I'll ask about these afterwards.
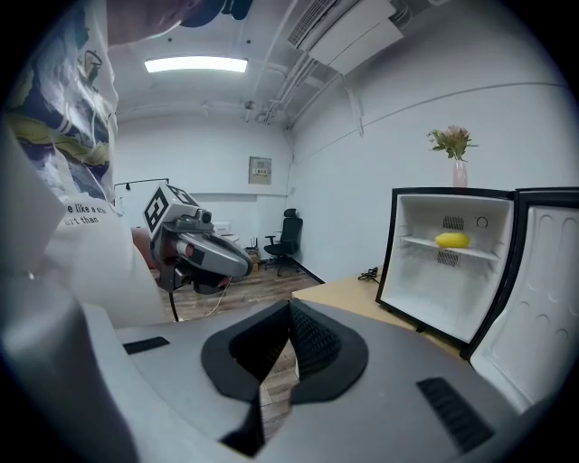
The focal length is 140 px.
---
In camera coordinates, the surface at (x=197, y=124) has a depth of 1.91 meters.
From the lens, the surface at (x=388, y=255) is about 0.45 meters away.
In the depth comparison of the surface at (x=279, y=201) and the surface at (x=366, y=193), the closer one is the surface at (x=366, y=193).
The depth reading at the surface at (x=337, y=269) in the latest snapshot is 1.74 meters.
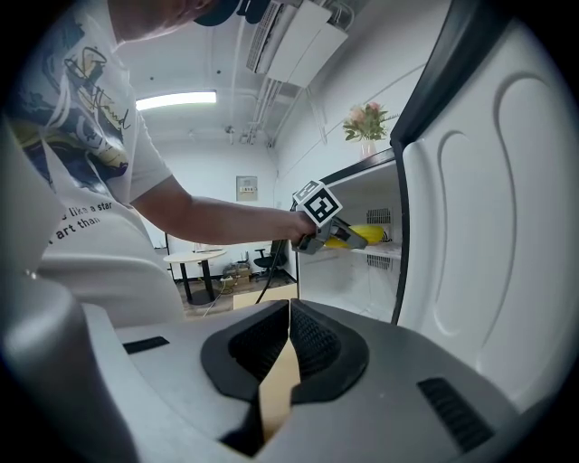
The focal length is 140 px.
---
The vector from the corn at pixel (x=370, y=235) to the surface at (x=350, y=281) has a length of 0.29 meters.
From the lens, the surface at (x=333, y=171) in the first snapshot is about 1.71 meters away.
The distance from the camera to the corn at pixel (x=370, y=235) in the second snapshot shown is 0.31 meters.
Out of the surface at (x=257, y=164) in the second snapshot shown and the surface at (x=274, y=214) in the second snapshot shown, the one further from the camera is the surface at (x=257, y=164) in the second snapshot shown.
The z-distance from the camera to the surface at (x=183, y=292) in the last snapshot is 1.98 meters.
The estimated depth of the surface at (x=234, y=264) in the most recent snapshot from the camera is 2.62 meters.
